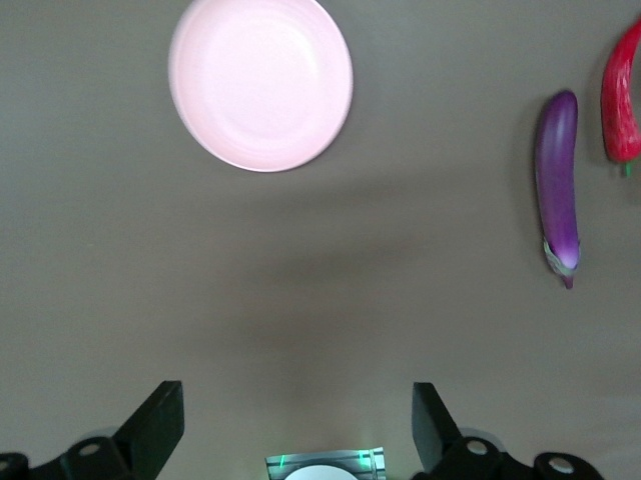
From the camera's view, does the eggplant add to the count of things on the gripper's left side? no
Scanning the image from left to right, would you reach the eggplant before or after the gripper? after
